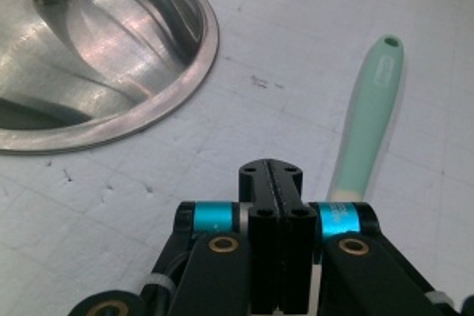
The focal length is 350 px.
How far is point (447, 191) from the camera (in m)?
0.14
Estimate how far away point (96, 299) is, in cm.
5.9
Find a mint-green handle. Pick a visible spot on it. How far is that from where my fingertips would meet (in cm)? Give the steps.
Where the fingertips would meet: at (263, 196), depth ≈ 11.4 cm
Mint-green handle: at (378, 81), depth ≈ 16.8 cm
Ahead = object depth - fingertip depth = 16.8 - 11.4 = 5.4 cm
Right of the fingertips ≈ 6.1 cm
Down from the fingertips ≈ -5.2 cm
Distance = sqrt(ahead^2 + right^2 + down^2) = sqrt(5.4^2 + 6.1^2 + (-5.2)^2) = 9.7 cm
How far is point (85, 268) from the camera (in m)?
0.11
